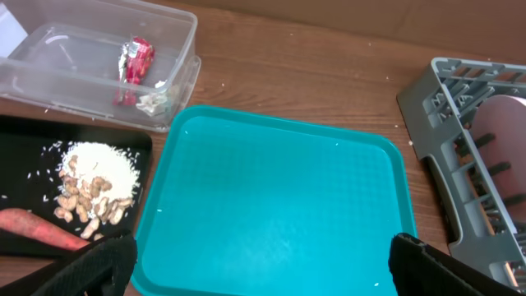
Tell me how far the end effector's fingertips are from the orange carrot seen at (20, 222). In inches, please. Approximately 14.7 inches.
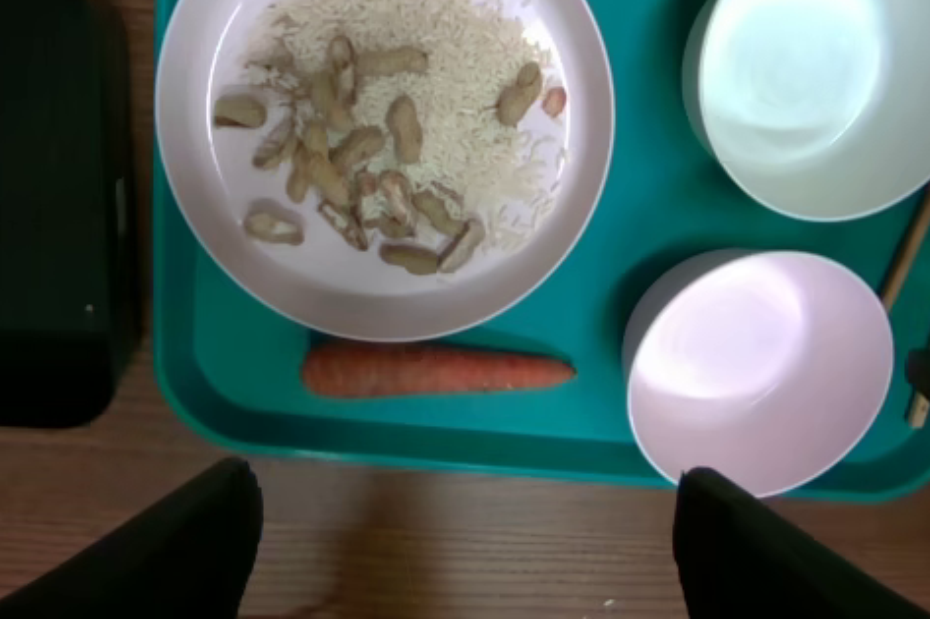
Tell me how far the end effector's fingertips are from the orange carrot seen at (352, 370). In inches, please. Approximately 7.7 inches.
